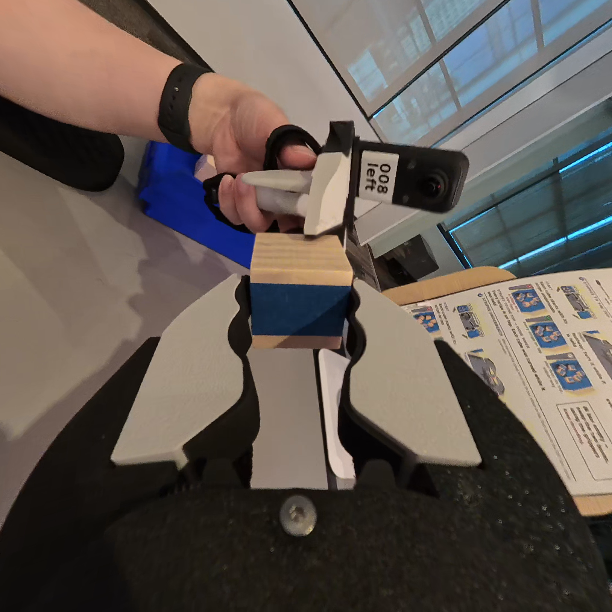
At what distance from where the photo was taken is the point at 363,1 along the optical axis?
2219 mm

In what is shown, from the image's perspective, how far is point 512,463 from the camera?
0.06m

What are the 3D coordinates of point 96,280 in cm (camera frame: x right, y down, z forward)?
(-22.3, -2.7, 31.8)

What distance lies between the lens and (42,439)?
235 millimetres

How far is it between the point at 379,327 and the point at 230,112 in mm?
223

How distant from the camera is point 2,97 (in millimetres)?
297

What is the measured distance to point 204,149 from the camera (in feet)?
0.85

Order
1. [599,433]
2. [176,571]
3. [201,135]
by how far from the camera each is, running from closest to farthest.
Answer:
1. [176,571]
2. [201,135]
3. [599,433]

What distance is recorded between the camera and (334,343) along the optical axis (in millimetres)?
132

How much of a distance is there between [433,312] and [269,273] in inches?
17.40

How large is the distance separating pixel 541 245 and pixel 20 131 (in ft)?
20.00

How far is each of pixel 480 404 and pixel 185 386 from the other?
72 mm

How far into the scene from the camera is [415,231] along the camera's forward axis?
143.39 inches

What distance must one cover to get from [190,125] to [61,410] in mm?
261

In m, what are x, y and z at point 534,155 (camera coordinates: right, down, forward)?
(2.241, -1.471, 3.007)

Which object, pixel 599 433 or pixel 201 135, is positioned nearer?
pixel 201 135

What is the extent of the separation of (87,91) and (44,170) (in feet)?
0.39

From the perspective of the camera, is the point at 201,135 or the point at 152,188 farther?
the point at 152,188

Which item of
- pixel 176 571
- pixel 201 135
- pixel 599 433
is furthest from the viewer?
pixel 599 433

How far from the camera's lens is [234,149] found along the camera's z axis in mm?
237

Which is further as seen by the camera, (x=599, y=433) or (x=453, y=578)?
(x=599, y=433)

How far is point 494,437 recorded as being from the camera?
6.6cm

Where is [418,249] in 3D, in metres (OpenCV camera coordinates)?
(1.479, -0.736, 3.995)
